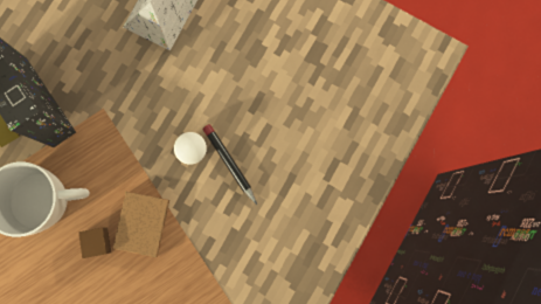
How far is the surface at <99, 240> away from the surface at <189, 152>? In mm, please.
About 149 mm

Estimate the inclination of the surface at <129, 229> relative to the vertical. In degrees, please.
About 90 degrees

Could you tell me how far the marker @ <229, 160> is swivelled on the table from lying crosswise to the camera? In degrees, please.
About 56 degrees

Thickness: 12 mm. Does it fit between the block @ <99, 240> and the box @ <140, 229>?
No

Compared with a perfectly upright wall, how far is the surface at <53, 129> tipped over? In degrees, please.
About 0 degrees

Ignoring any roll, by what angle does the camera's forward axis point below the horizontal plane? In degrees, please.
About 83 degrees

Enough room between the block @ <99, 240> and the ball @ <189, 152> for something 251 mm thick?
No

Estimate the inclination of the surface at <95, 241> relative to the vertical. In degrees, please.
About 90 degrees

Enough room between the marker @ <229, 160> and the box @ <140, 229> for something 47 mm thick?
Yes

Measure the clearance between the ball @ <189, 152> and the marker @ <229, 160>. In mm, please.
About 9 mm

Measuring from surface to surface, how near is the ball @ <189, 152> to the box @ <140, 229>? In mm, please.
About 48 mm

